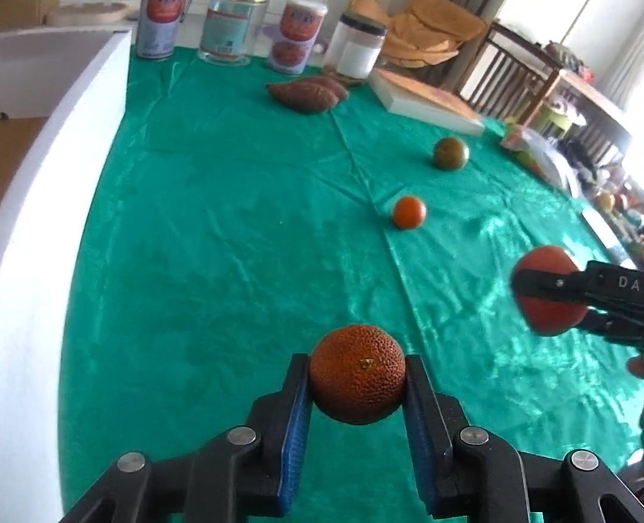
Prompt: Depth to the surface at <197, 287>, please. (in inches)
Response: 9.8

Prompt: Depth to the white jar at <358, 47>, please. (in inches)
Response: 20.9

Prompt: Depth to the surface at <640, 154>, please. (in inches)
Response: 85.6

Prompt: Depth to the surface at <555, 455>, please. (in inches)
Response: 9.4

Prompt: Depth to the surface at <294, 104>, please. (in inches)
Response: 17.8

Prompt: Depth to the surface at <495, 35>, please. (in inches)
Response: 79.5

